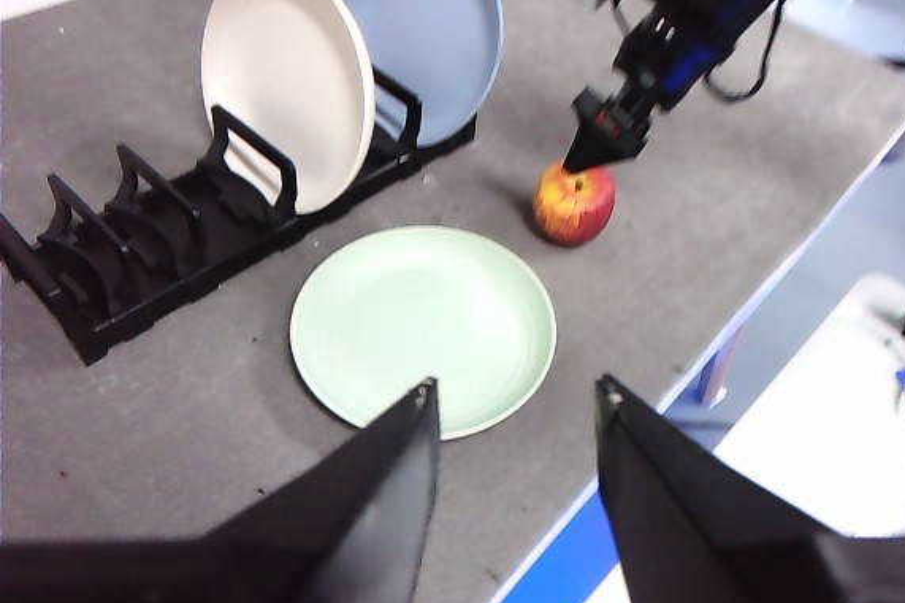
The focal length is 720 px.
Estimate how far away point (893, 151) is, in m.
0.86
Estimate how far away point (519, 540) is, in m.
0.47
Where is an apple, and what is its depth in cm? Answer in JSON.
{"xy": [572, 205], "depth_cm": 61.6}
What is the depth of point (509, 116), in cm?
77.4
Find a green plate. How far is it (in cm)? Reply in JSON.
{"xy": [406, 305], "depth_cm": 57.7}
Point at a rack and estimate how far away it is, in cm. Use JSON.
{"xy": [111, 270], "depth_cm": 54.5}
